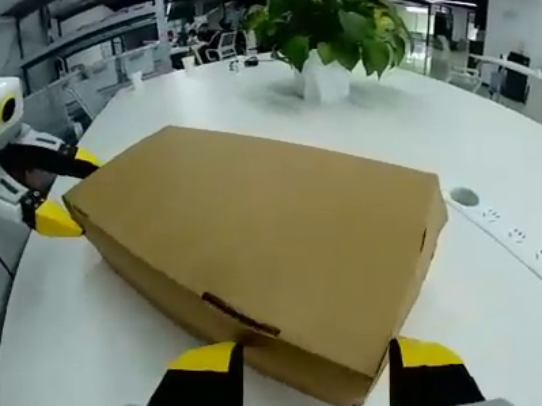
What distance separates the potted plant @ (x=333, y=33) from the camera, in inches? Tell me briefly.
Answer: The potted plant @ (x=333, y=33) sits 19.8 in from the camera.
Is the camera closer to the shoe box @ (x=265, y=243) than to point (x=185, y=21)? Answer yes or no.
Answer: Yes
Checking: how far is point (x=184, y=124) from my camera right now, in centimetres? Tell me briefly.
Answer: The camera sees point (x=184, y=124) at a depth of 62.1 cm.
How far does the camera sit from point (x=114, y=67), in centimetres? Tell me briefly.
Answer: In this image, the depth of point (x=114, y=67) is roughly 192.3 cm.
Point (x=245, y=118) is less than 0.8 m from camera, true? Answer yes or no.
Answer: Yes
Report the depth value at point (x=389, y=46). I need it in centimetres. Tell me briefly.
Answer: In this image, the depth of point (x=389, y=46) is roughly 49.9 cm.
